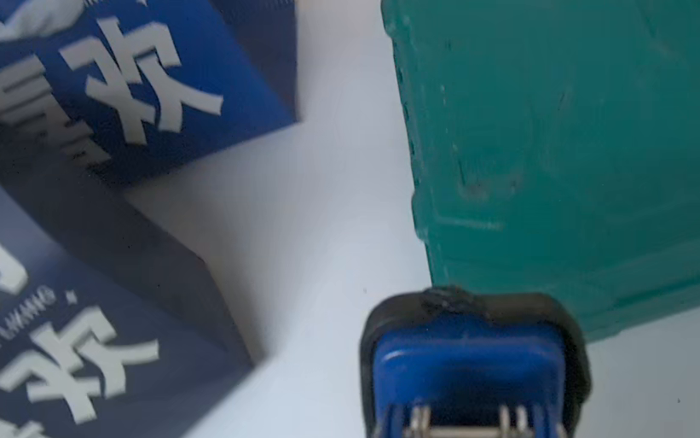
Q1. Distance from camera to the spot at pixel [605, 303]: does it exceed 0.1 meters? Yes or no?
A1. yes

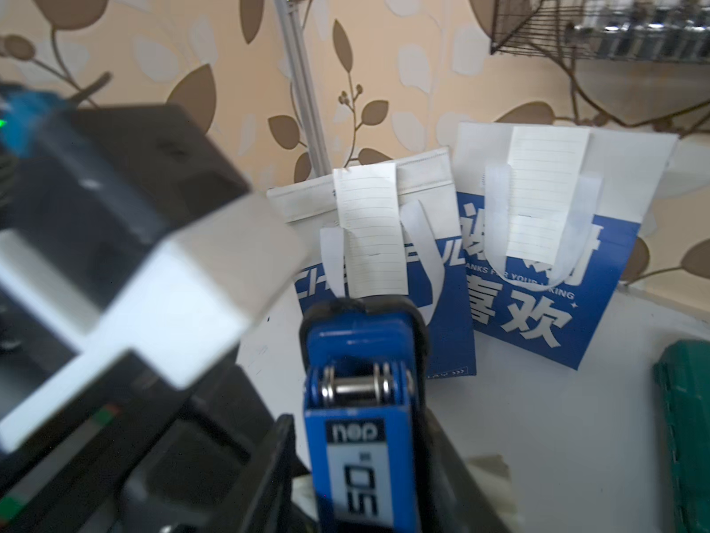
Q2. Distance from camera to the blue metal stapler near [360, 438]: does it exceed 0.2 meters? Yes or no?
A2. no

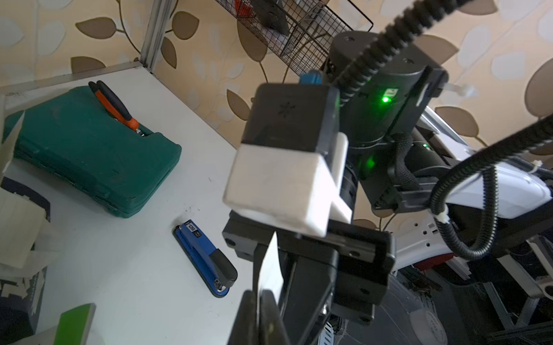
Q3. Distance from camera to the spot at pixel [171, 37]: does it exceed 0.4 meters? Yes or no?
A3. yes

